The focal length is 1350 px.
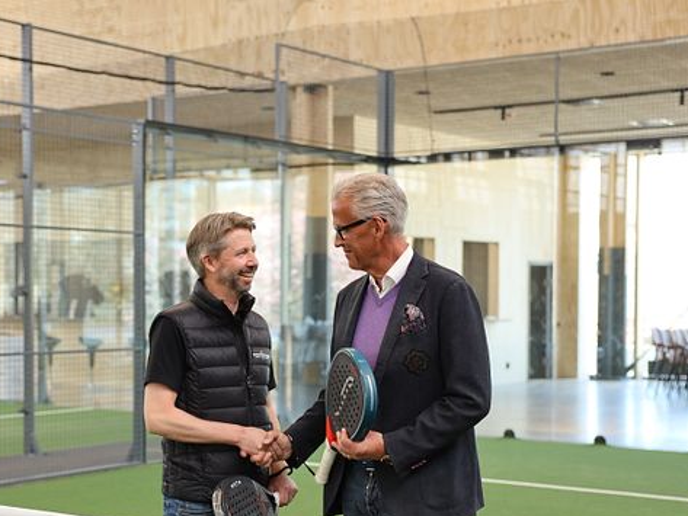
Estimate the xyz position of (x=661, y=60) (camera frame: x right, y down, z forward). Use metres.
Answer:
(3.39, -2.12, 14.64)

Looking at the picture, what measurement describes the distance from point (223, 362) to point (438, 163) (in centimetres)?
1210

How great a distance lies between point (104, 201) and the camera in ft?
55.4

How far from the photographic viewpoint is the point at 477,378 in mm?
3633

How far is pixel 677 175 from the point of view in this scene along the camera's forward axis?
15.2 m

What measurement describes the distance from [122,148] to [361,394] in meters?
16.8

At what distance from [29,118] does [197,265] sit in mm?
9263

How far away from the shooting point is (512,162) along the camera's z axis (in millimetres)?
15819

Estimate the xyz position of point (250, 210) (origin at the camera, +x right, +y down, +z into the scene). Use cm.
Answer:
(-105, -54, 1522)

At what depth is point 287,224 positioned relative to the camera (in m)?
15.6

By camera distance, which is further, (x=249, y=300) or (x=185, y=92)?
(x=185, y=92)

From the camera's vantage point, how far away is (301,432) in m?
4.15

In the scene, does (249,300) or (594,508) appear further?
(594,508)

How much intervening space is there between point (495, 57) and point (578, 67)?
0.96 m

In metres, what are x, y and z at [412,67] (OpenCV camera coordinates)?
(0.81, -2.25, 16.01)

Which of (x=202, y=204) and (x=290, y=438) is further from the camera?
(x=202, y=204)

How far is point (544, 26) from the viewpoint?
15.3 meters

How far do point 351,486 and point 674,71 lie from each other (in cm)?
1162

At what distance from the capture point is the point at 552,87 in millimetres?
15397

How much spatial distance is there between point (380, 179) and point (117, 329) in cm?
1175

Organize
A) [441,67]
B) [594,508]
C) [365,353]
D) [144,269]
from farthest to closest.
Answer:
1. [441,67]
2. [144,269]
3. [594,508]
4. [365,353]

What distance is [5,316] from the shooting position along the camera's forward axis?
16766 millimetres

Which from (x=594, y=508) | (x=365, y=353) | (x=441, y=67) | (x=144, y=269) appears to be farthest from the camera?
(x=441, y=67)
